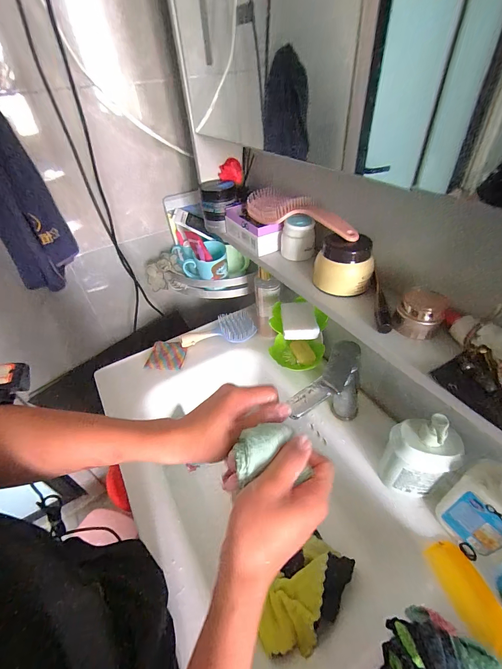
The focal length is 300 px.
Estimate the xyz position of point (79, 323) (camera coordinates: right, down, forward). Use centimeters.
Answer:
(-46.6, -2.9, 80.6)

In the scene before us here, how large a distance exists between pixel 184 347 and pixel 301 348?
11.01 inches

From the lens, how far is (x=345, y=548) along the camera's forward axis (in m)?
0.49

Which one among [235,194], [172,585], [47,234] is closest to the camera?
[172,585]

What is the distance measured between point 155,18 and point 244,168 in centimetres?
33.2

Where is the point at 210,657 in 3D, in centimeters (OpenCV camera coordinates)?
(-2.7, 22.0, 20.1)

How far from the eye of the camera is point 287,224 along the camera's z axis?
0.47 metres

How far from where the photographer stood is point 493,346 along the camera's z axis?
0.974ft

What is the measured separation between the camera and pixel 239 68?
0.68 m

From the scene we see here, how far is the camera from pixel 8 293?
0.70 metres

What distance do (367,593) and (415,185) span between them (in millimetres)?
537

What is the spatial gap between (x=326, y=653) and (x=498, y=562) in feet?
0.81

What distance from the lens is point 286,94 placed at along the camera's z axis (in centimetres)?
78.1

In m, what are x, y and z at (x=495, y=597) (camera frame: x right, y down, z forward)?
(0.302, 0.326, 0.366)

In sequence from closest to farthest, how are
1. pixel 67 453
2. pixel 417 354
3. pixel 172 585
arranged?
pixel 67 453
pixel 417 354
pixel 172 585

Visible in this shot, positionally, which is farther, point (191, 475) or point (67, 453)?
point (191, 475)

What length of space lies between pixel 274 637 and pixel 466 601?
253 millimetres

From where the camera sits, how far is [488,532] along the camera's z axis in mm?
361

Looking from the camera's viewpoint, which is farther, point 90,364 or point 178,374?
point 90,364

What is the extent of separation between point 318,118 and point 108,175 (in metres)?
0.68

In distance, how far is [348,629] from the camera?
0.40 meters

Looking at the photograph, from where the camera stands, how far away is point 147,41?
65.7 cm
